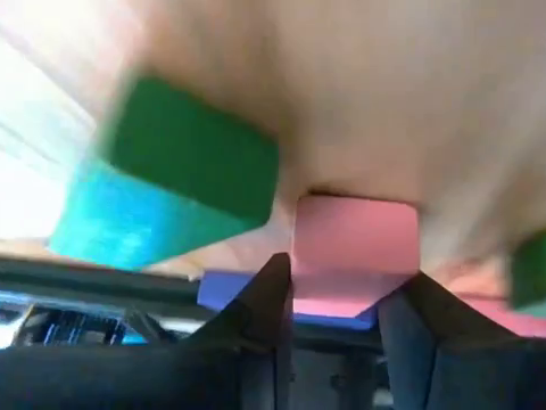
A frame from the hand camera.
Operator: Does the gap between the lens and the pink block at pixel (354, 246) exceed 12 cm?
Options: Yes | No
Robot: No
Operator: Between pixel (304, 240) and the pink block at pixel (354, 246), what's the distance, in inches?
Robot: 0.4 in.
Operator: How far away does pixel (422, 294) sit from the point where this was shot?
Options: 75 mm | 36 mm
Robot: 75 mm
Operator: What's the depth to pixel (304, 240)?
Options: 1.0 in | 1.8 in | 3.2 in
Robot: 3.2 in
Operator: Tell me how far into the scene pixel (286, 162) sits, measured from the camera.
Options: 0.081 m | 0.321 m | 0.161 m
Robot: 0.081 m
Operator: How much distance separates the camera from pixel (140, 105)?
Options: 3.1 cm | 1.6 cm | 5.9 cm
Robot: 5.9 cm
